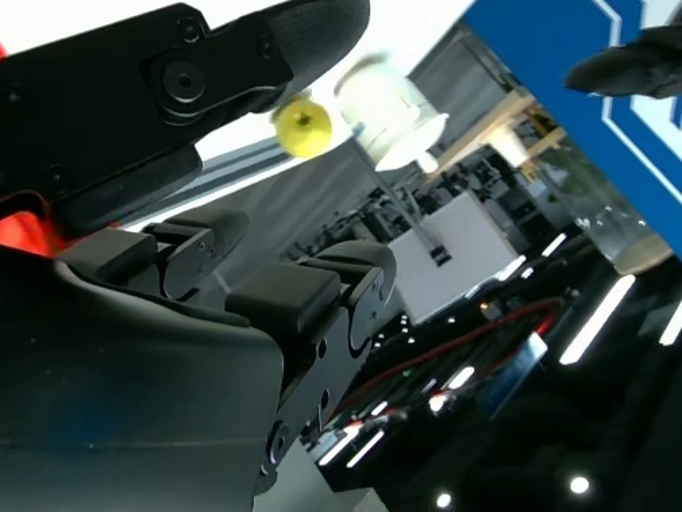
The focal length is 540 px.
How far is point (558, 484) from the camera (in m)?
2.843
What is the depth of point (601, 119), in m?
1.040
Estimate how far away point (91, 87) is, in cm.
8.1
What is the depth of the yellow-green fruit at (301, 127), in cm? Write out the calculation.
Actual size ≈ 5.1 cm
Endpoints: (277, 133), (330, 122)
Apparent size = √((330 − 277)² + (133 − 122)²) = 54 px
Distance = focal length × actual size / apparent size = 540 × 5.1 / 54 = 51.0 cm
